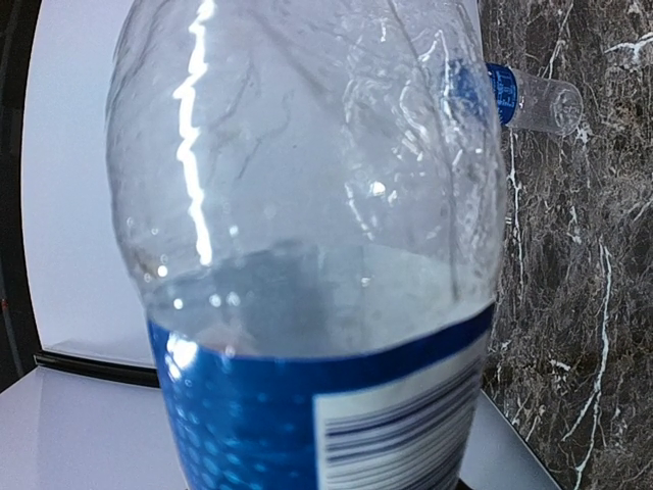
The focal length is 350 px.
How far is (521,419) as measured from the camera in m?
0.390

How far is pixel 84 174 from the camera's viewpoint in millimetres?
560

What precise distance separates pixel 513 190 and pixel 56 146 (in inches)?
32.48

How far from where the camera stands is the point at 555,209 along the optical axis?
35.6 centimetres

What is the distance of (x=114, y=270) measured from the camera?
591 millimetres

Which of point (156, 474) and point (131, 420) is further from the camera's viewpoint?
point (131, 420)

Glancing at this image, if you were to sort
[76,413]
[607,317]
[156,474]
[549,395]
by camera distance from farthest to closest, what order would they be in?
[76,413] → [156,474] → [549,395] → [607,317]

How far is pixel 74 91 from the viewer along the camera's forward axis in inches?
20.87

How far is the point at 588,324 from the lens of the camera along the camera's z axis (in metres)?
0.289

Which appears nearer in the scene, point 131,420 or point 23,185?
point 131,420

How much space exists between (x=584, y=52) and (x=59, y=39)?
900 millimetres

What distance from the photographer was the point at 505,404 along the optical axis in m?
0.437

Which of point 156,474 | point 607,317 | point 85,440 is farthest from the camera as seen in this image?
point 85,440

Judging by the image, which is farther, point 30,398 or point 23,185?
point 23,185

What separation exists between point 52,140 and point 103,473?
0.613m

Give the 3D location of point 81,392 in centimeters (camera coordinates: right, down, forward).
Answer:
(-46.9, 28.9, 54.0)

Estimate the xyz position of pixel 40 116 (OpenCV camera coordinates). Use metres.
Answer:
(-0.580, -0.269, 0.534)

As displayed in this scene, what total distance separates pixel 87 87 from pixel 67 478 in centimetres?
67.3

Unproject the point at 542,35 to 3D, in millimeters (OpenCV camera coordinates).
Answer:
(291, -274, 333)

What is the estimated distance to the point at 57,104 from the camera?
0.532m

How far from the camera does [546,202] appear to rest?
373 mm

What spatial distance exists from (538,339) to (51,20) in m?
1.070

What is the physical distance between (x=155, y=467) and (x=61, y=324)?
1.381ft
